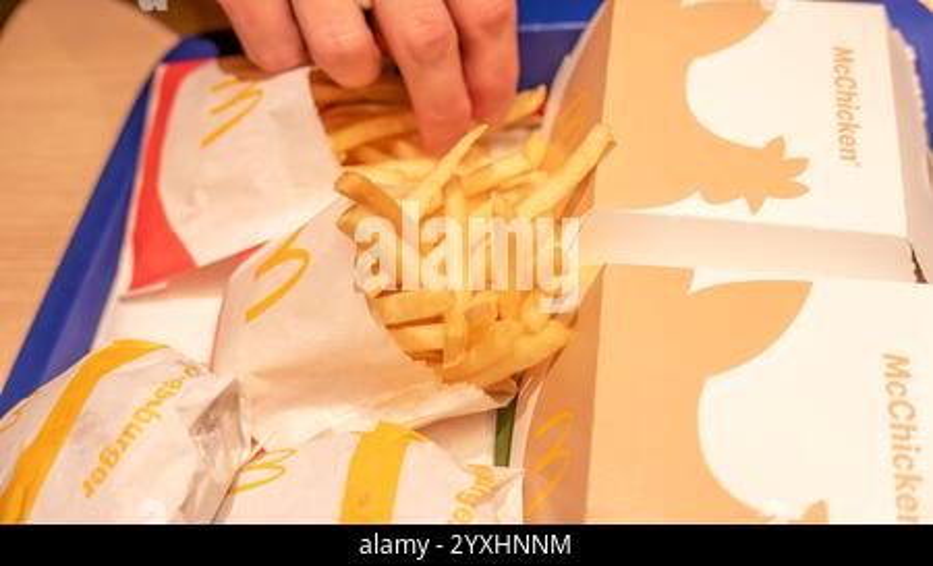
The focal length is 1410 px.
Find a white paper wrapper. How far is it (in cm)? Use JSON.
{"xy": [372, 484], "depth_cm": 49.2}
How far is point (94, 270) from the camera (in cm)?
63.6
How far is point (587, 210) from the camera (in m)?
0.537
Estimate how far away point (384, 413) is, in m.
0.547
